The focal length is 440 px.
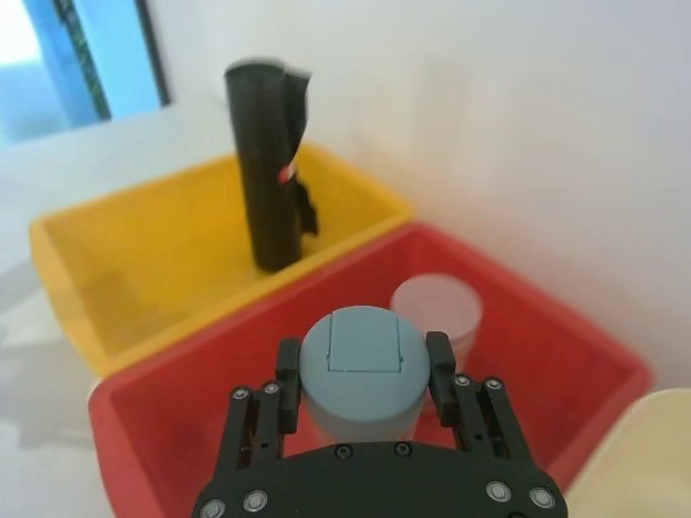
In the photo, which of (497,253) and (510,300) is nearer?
(510,300)

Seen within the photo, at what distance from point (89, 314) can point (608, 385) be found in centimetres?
29.5

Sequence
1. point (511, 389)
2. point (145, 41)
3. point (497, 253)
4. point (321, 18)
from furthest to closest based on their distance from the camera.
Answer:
1. point (145, 41)
2. point (321, 18)
3. point (497, 253)
4. point (511, 389)

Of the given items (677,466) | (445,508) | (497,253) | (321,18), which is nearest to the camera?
(445,508)

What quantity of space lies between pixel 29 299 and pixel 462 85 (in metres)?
0.376

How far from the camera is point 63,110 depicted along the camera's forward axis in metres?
2.034

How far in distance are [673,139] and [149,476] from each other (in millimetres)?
310

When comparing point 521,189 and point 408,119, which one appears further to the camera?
point 408,119

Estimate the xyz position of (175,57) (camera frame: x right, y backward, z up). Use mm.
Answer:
(-284, -728, 338)

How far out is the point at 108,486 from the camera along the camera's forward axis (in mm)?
181

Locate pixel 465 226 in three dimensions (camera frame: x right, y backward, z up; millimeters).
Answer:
(102, -369, 28)

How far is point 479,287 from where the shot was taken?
28.5 centimetres

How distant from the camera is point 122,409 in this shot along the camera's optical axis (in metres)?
0.215

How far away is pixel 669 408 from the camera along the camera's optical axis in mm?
213

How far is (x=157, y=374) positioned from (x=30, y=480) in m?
0.108

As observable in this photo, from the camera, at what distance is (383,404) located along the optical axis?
0.483ft

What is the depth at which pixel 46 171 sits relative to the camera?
0.499 m

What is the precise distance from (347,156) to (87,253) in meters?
0.258

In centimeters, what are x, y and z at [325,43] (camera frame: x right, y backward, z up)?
(-1.9, -41.9, 20.7)

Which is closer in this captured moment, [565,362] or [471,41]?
[565,362]

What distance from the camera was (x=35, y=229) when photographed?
0.310m

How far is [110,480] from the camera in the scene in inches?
7.17

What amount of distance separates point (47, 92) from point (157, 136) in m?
1.865
